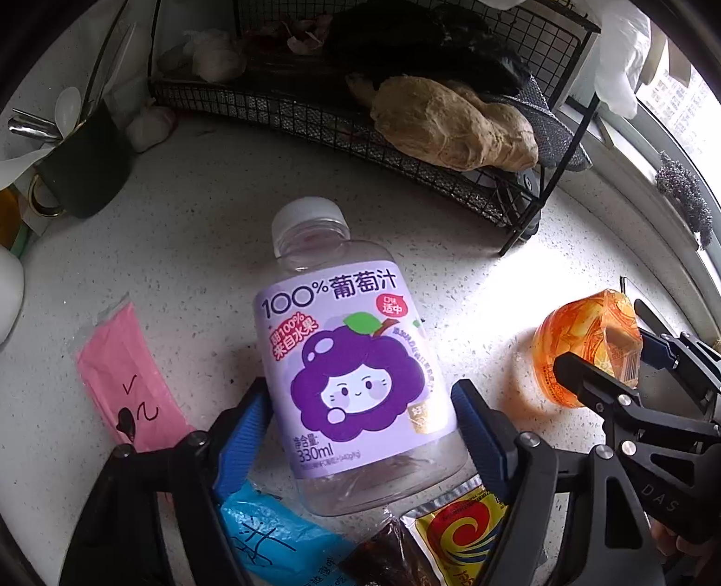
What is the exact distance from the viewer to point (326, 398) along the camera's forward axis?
0.282ft

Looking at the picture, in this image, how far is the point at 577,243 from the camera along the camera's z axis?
19.0 centimetres

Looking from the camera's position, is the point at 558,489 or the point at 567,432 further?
the point at 567,432

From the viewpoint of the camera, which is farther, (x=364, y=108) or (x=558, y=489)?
(x=364, y=108)

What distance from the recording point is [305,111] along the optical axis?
15.3cm

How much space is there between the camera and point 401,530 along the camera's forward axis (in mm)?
99

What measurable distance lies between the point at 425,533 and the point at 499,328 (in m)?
0.119

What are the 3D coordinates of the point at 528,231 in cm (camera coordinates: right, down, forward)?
(11.7, -4.4, 17.1)

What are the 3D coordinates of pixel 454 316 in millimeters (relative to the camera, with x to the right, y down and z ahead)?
(52, 13, 149)

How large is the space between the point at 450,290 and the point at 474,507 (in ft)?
0.399

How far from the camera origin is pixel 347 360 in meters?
0.091

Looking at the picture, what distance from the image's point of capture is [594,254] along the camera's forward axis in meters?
0.189

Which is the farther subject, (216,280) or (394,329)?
(216,280)

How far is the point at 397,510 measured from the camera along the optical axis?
10.5cm

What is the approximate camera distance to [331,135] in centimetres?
16.2

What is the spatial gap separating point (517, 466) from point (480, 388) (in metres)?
0.073

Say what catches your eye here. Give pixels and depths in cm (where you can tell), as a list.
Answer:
- clear grape juice bottle (352,365)
- yellow packet (459,537): 9.7 cm
- black wire rack (310,114)
- brown sauce packet (389,564)
- blue sachet (273,537): 8.6 cm
- pink sachet (125,383): 8.3 cm

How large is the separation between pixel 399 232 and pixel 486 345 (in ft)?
0.275
